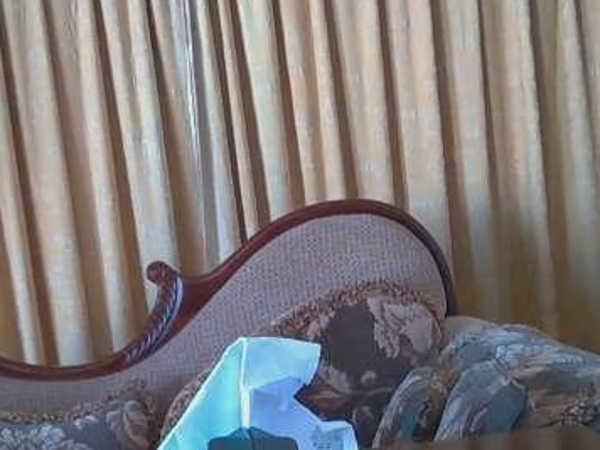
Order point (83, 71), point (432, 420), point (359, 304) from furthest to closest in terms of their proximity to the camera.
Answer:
point (83, 71)
point (359, 304)
point (432, 420)

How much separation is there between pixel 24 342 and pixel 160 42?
1.179m

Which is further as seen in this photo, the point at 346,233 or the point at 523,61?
the point at 523,61

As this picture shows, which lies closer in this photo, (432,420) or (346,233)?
(432,420)

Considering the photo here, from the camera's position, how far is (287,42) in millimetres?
2445

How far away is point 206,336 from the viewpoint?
1786 mm

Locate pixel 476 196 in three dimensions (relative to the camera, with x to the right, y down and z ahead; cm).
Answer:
(63.3, -9.7, 252.3)

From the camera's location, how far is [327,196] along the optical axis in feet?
8.043

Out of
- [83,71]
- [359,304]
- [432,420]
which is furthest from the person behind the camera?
[83,71]

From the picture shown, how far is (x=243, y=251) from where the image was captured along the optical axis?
6.139ft

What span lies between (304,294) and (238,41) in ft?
3.532

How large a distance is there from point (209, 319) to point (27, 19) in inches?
51.12

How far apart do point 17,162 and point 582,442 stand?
2106 mm

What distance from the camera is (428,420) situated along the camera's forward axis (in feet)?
4.010

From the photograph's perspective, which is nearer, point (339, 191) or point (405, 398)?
point (405, 398)

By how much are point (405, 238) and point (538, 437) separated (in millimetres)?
1215

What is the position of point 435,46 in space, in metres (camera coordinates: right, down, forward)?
(0.474, -0.631, 2.510)

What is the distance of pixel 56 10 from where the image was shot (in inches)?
90.68

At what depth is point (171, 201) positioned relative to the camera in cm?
232.4

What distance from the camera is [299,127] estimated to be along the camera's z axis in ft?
8.049

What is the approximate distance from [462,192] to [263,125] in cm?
76.5

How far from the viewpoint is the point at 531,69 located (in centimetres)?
254.3

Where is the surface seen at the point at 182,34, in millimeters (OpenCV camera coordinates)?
(-415, -664, 2357)
